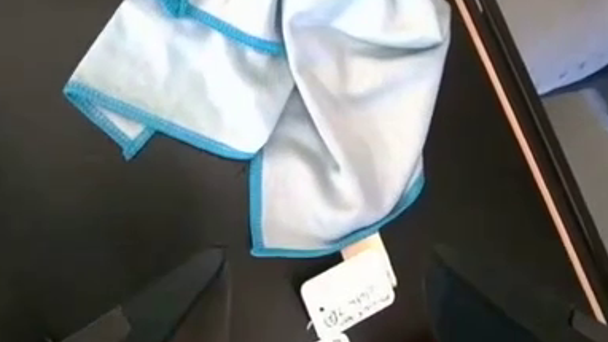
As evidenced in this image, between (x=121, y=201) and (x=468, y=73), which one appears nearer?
(x=121, y=201)

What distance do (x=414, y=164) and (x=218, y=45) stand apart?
12.5cm

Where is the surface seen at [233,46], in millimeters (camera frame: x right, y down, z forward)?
(-37, -65, 269)

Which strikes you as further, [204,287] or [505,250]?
[505,250]

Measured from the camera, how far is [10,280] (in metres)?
0.254

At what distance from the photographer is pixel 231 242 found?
281 mm

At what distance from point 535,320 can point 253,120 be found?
213 millimetres

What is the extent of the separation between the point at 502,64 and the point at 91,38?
240mm

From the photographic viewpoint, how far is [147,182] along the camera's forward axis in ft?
0.889

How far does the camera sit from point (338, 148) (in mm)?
280

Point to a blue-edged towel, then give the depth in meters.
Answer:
(279,43), 0.271 meters

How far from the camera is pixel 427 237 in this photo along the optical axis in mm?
307

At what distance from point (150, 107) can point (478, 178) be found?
0.642 ft

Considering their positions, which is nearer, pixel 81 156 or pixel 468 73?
pixel 81 156

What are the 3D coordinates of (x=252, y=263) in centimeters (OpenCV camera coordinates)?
(-2.9, 5.1, 28.3)

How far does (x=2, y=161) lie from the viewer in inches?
10.02

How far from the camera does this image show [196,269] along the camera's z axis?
9.0 centimetres

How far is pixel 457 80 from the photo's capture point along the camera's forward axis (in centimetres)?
31.5
